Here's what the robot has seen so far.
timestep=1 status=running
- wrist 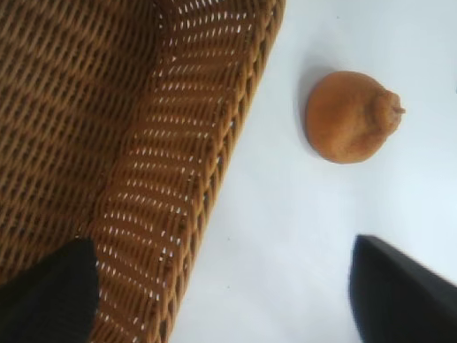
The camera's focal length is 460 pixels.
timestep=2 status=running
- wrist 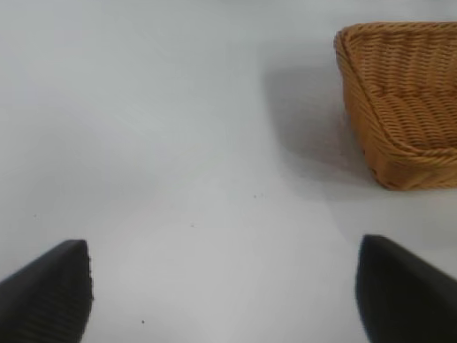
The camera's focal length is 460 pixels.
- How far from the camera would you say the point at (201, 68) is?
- I'd say 22.2 in.
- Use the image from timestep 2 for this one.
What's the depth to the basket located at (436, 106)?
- About 20.6 in.
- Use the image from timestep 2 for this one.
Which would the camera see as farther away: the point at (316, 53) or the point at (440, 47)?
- Looks like the point at (316, 53).
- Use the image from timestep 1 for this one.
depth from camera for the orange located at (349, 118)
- Close to 15.6 in.
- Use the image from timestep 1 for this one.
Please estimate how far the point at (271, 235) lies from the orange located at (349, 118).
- 4.9 in
